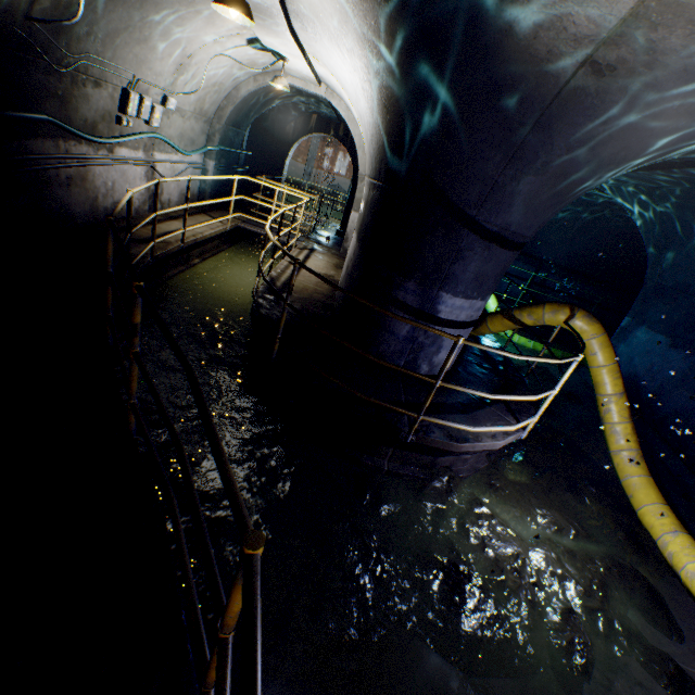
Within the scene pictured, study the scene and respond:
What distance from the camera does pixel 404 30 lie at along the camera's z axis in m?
3.11

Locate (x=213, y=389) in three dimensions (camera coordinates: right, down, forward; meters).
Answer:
(-1.92, 0.60, 4.96)

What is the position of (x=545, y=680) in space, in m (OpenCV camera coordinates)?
(1.74, 2.92, 3.05)

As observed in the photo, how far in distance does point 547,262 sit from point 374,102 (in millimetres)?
10795

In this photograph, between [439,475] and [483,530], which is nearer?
[483,530]

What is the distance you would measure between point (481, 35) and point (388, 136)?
1513mm

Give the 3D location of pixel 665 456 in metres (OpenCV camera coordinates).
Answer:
(5.89, 2.03, 6.45)

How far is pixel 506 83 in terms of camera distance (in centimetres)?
296

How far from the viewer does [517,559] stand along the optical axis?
3.61 meters

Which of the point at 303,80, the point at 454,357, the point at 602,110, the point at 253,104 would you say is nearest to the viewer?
the point at 602,110

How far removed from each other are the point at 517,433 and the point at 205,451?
12.8 feet

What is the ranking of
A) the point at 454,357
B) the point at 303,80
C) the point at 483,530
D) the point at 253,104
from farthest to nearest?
the point at 253,104 → the point at 303,80 → the point at 454,357 → the point at 483,530

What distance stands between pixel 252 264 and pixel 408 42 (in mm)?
7818

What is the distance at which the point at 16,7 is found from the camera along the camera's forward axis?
3.47m

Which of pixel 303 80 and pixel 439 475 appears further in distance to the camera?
pixel 303 80

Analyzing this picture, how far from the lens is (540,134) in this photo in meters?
3.26

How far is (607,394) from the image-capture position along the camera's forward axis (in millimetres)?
5586

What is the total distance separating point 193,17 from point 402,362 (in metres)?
6.42

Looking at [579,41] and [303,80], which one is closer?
[579,41]

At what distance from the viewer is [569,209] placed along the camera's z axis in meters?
11.0

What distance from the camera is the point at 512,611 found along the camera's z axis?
11.0 feet

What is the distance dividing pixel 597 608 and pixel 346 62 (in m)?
6.85

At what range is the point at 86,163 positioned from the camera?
18.0 feet
